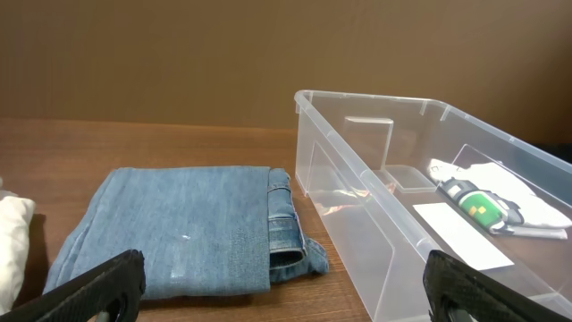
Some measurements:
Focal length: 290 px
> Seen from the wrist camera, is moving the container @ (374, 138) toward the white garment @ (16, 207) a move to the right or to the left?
Left
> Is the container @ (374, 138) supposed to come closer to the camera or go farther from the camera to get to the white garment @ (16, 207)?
Closer
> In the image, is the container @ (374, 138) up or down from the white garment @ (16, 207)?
Up
